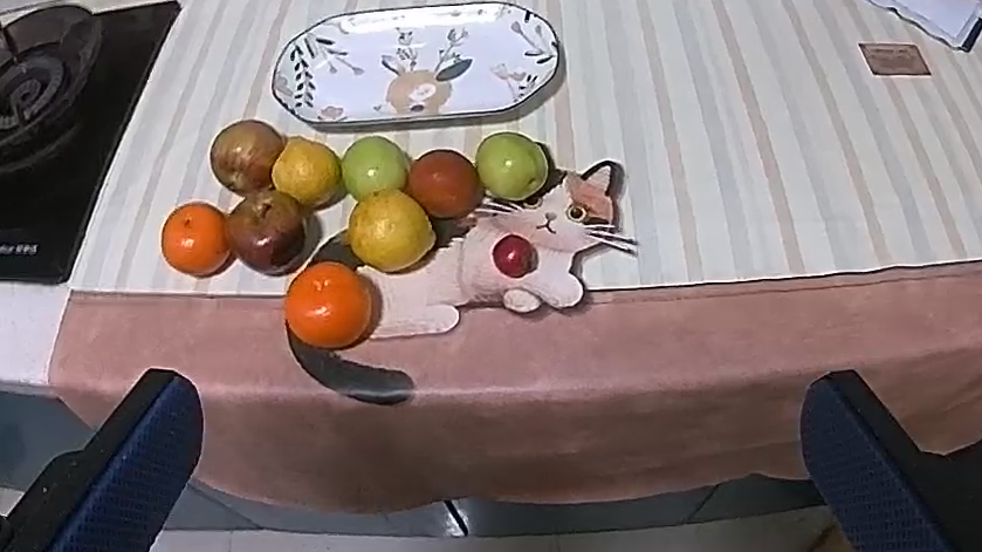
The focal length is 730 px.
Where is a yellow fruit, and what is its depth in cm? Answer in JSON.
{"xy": [391, 231], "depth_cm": 52.9}
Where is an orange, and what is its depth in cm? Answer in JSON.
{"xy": [327, 300], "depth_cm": 49.9}
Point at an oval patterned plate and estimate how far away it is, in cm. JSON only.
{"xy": [462, 56], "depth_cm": 70.5}
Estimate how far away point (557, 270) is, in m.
0.554
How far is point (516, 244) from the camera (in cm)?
54.9
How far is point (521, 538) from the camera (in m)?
1.114
